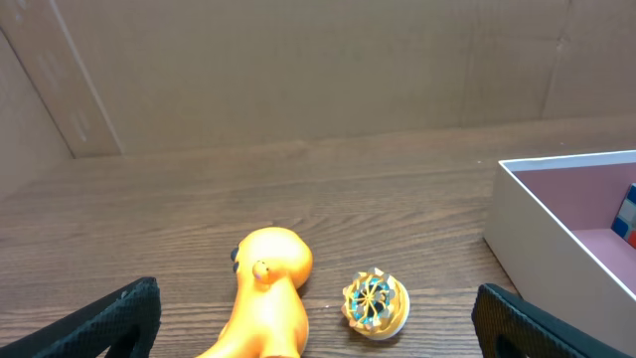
(1) Compare the depth of the cardboard wall at [297, 69] and the dinosaur at [268, 288]; which is closer to the camera?
Solution: the dinosaur
(2) I want to know how far pixel [289, 147] is from the camera. Round it.
Solution: approx. 59 cm
(3) Tell me the distance between the camera and pixel [386, 244]. Round it.
Solution: approx. 35 cm
